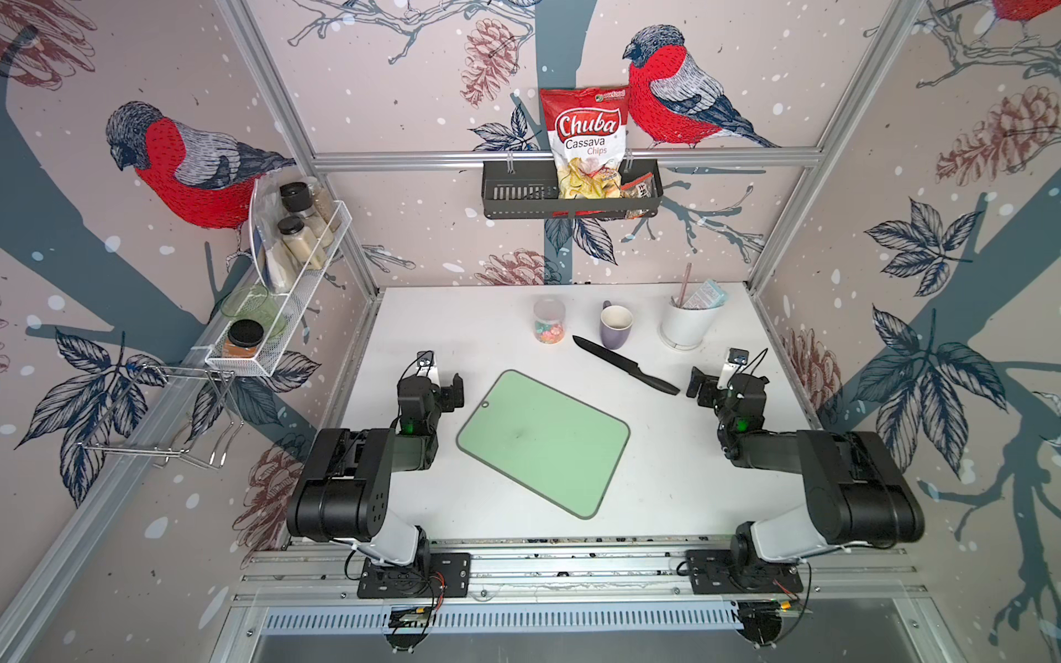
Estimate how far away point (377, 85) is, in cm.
84.3
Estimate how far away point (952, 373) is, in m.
0.673
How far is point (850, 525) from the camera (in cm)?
43.8
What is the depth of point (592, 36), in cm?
78.9
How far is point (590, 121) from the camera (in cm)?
80.3
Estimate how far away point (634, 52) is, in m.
0.815
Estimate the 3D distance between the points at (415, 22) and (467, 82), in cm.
13.4
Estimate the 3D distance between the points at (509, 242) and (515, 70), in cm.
44.7
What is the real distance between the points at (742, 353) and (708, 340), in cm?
26.7
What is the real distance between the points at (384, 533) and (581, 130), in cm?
77.7
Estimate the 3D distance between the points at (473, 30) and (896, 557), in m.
1.308
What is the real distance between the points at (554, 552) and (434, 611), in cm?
23.5
